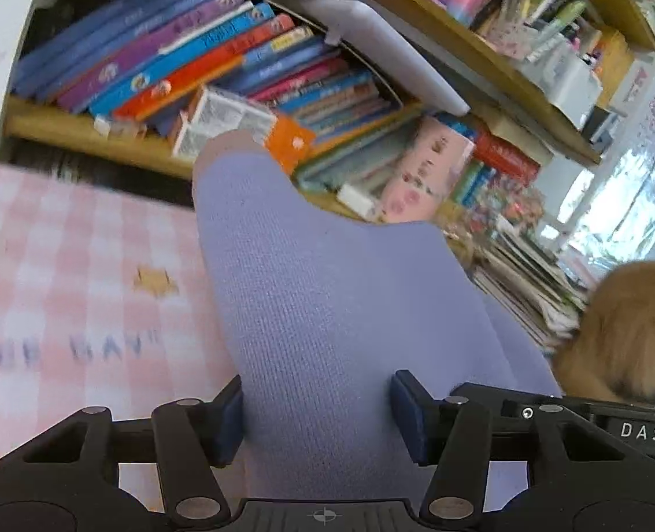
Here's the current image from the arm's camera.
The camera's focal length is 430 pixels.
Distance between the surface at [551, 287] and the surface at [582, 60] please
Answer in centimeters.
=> 36.8 cm.
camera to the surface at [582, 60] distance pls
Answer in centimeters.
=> 53.9 cm.
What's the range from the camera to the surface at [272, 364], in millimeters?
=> 129 mm.
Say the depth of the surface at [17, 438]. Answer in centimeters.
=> 15.0 cm.
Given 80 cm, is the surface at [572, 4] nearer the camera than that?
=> Yes.
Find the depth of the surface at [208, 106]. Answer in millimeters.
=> 418 mm.
